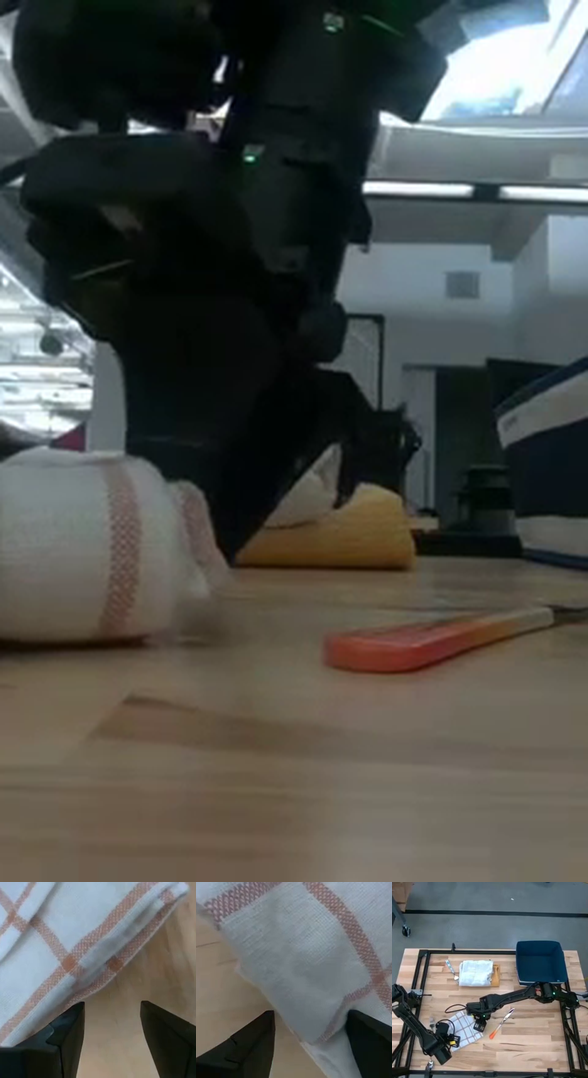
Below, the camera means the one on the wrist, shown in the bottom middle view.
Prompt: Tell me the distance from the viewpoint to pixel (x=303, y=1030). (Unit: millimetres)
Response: Close to 97 mm.

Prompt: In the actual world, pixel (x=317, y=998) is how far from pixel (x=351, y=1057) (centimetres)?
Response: roughly 3.6 cm

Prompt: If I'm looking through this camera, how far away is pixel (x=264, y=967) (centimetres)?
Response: Close to 8.7 cm.

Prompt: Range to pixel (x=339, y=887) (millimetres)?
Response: I'd say 94 mm.

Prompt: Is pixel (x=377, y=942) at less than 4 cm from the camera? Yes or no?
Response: no

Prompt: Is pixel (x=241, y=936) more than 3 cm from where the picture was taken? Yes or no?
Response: yes

